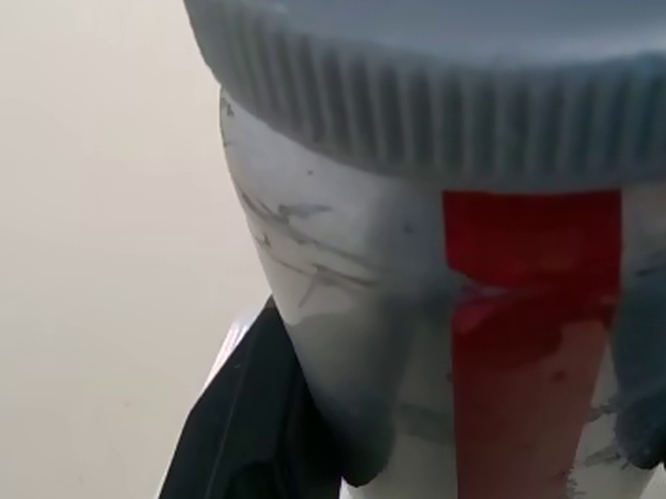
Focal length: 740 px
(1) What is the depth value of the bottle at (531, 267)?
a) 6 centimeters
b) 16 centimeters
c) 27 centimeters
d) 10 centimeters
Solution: a)
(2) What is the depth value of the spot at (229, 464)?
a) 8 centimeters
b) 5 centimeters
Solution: a)
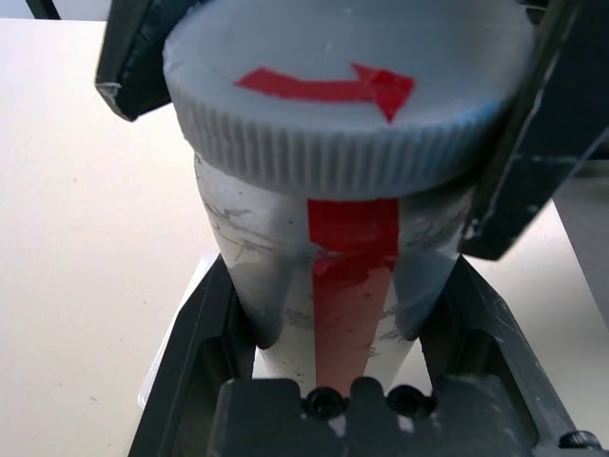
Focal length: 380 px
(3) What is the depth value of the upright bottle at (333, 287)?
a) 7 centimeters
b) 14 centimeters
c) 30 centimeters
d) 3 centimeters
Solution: a)
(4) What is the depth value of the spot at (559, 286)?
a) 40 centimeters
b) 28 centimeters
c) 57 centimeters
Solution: b)
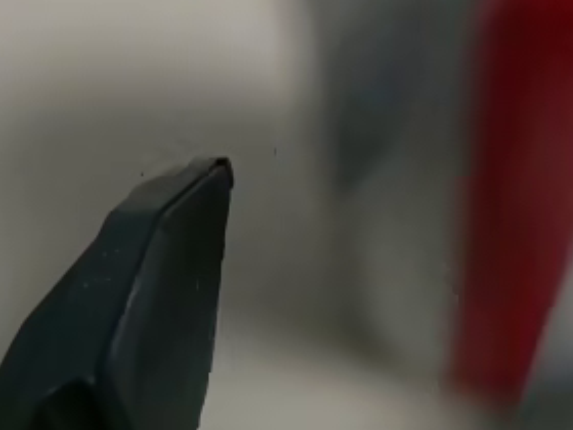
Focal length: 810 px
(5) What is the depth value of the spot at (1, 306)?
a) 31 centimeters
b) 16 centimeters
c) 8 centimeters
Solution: b)
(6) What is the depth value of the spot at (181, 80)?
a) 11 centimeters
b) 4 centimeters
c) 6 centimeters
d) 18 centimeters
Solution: d)
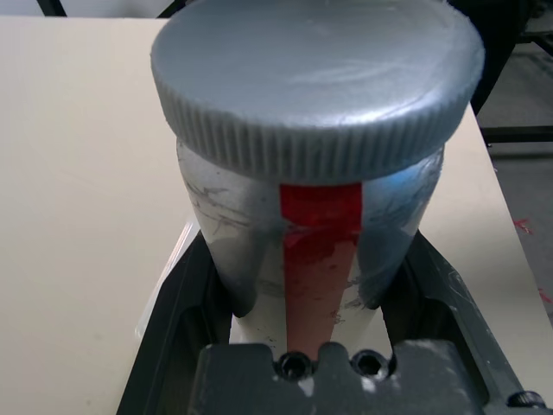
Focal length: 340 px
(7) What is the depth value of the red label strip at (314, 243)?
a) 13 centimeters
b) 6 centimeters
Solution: b)
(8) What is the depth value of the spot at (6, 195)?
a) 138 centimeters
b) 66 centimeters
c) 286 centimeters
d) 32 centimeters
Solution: d)
